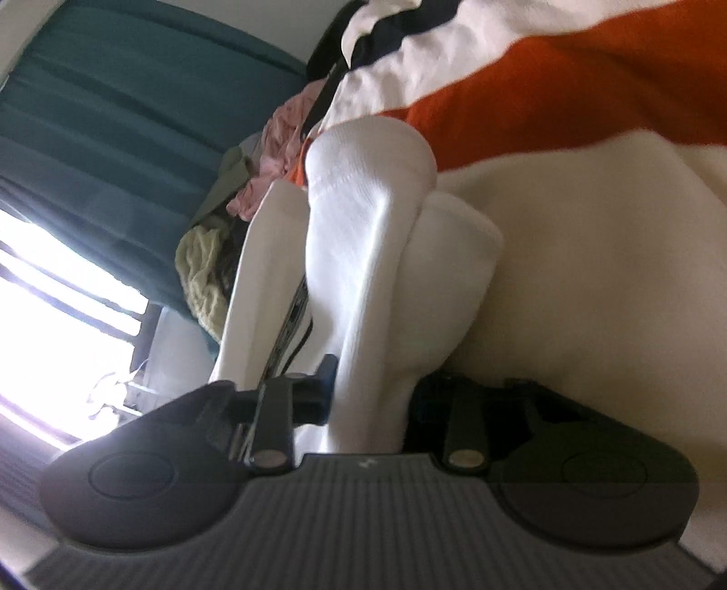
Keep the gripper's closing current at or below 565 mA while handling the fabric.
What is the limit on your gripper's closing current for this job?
The closing current limit is 565 mA.
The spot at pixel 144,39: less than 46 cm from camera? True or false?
False
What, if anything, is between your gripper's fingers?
A fold of white fabric
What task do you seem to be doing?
Picking up or handling fabric
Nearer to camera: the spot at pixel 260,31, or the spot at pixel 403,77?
The spot at pixel 403,77
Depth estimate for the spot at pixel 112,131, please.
Approximately 113.0 cm
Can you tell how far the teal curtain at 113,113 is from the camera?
Approximately 111.6 cm
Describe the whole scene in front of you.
Your black gripper is at the bottom of the view, pinching a bunched fold of white fabric. More fabric with white, orange-red and black areas spreads out to the right. In the background on the left are a blue-green curtain, a bright window and a few crumpled cloths.
